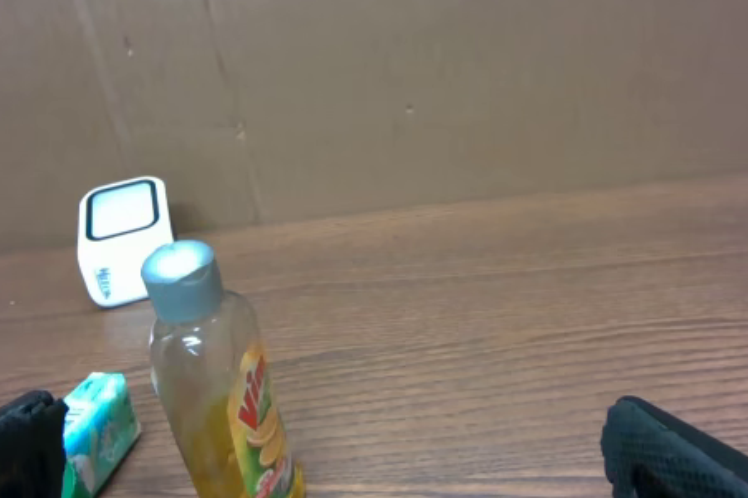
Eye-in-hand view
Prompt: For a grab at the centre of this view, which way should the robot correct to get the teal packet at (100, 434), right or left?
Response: Left

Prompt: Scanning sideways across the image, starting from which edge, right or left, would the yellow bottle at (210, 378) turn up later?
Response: Right

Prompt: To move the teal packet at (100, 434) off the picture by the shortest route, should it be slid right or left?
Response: Left

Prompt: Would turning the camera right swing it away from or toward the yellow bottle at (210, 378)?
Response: Away from

